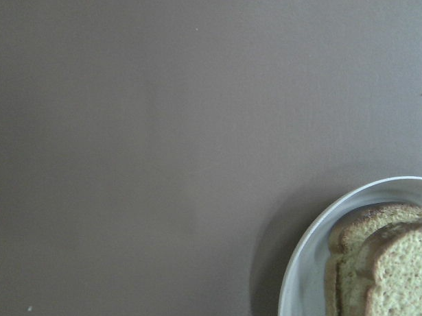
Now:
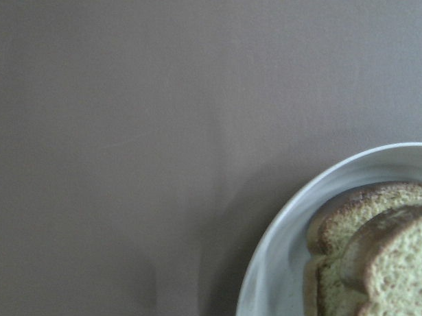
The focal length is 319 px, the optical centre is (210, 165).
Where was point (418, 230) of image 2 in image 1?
[409, 239]
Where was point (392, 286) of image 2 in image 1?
[390, 275]
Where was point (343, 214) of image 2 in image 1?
[356, 226]
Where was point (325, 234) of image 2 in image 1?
[343, 239]
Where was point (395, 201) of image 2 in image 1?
[393, 217]
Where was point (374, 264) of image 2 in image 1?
[379, 261]
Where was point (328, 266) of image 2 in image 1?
[344, 262]
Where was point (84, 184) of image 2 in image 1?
[171, 198]
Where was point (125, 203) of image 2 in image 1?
[199, 213]
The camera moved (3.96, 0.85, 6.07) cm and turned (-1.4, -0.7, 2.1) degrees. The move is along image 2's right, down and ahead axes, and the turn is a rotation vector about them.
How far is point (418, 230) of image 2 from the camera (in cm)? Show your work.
Match in image 1: (409, 239)
Lens distortion: small
Corrected for the turn = (409, 239) rotated by (1.4, 0.7, -2.1) degrees = (416, 224)
Parallax in y = 224 - 230 = -6 px, too small to triangulate
Depth by eye ≈ 13.0 cm
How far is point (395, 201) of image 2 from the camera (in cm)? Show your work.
Match in image 1: (393, 217)
Lens distortion: small
Corrected for the turn = (393, 217) rotated by (1.4, 0.7, -2.1) degrees = (399, 203)
Parallax in x = 399 - 395 = 4 px, too small to triangulate
Depth by eye ≈ 16.1 cm
